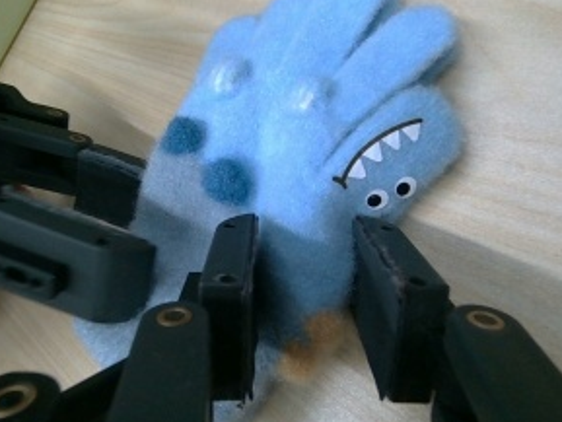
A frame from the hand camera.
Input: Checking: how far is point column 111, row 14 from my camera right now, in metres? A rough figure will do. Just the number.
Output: 0.20
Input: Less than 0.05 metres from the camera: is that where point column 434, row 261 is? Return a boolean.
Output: False
